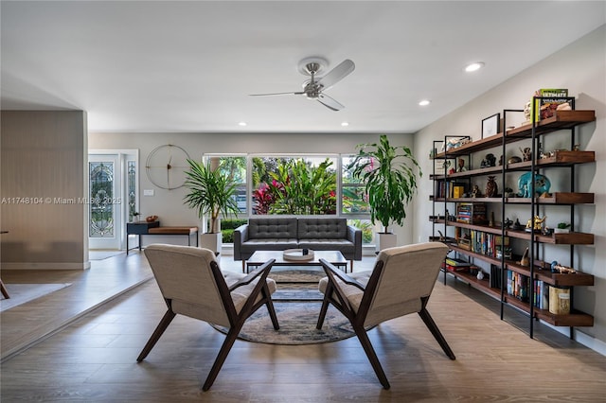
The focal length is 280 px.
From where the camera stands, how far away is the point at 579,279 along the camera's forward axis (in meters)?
2.14

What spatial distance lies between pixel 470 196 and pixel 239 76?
10.2 ft

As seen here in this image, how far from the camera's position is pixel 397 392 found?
172 centimetres

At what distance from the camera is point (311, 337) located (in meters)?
2.36

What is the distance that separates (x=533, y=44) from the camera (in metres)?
2.38

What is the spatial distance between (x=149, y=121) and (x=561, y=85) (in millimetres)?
5447

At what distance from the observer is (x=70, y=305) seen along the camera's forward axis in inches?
114

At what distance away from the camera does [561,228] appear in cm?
232

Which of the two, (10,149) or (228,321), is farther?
(10,149)

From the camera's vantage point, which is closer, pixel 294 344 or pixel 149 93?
pixel 294 344

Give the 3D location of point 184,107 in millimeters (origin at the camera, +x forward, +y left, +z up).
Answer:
(4086, 1704, 1351)

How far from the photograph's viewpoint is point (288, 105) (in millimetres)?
3934

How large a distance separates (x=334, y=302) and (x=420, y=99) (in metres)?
2.93

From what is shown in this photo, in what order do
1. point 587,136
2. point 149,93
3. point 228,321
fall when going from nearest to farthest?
point 228,321
point 587,136
point 149,93

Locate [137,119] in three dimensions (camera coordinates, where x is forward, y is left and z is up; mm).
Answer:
(4762, 2762, 1369)

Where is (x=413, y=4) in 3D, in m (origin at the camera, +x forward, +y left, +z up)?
(1.89, -0.73, 1.31)

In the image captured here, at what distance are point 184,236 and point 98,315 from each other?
9.92ft

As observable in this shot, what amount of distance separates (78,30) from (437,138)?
4723mm

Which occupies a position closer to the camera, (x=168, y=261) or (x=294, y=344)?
(x=168, y=261)

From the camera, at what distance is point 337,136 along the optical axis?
5793mm

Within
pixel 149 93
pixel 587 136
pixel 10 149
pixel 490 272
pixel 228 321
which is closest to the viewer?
pixel 228 321

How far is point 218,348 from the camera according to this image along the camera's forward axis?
7.25 feet

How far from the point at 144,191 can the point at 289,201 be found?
295 cm
